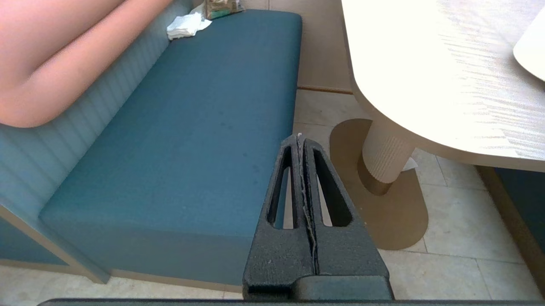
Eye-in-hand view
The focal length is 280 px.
The distance from the camera to the floor located at x=451, y=229 is 1211mm.
The depth of the blue bench seat located at x=191, y=127 is 797mm.
Depth-wise, of the spot at pixel x=401, y=272 and the spot at pixel x=333, y=20, the nearer is the spot at pixel x=401, y=272.
The distance between the lens and the spot at pixel x=451, y=206 is 1286mm.
From the viewpoint of this photo, the spot at pixel x=53, y=114 is 569mm away.
The distance between the lens and the spot at pixel x=215, y=259 is 693mm.
The estimated depth of the spot at pixel x=351, y=143 from the camera is 1510mm.
